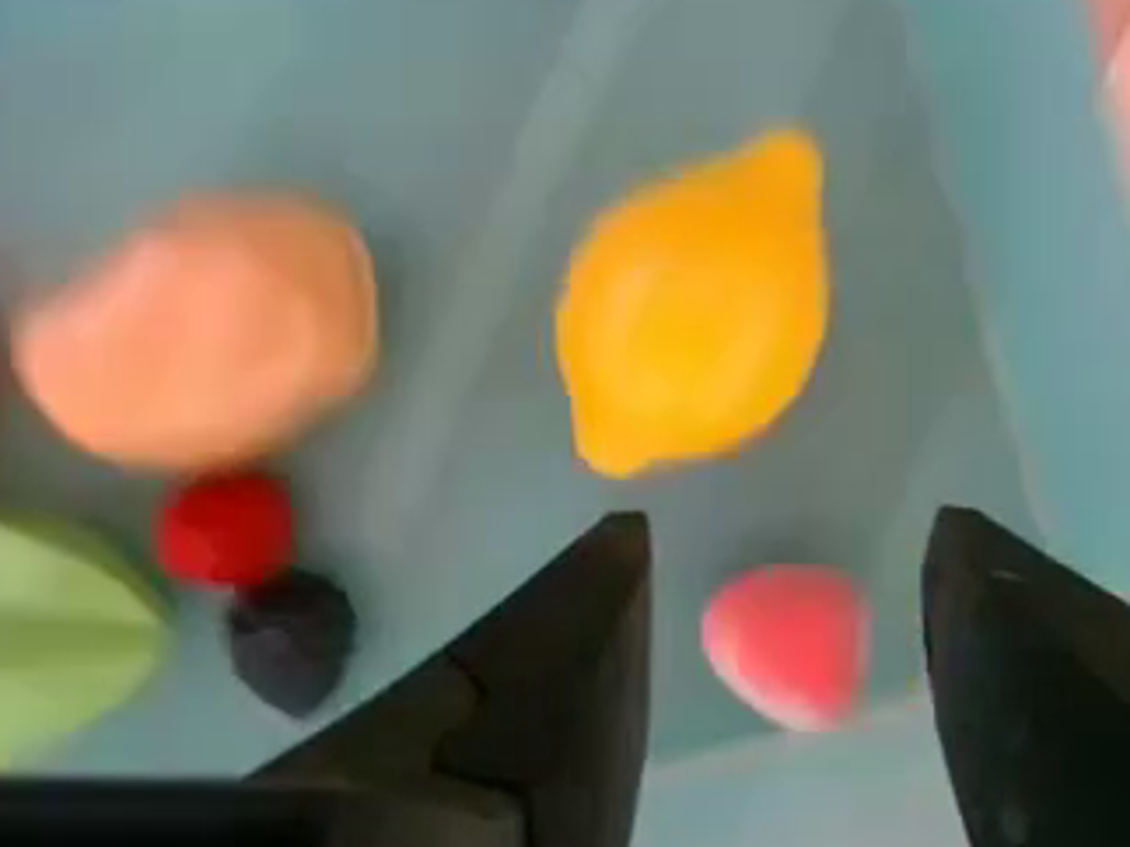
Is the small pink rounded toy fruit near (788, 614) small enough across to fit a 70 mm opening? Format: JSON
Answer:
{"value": true}
